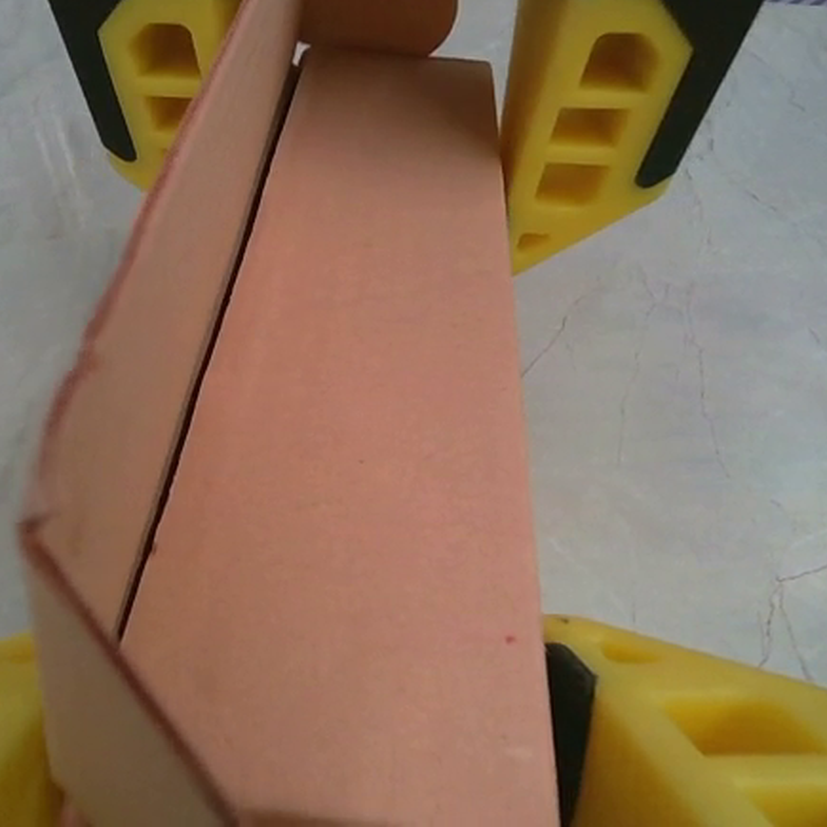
Q1. What's the gripper-frame vertical offset between the gripper's line and the cardboard at (337, 628)?
A1. 2.1 centimetres up.

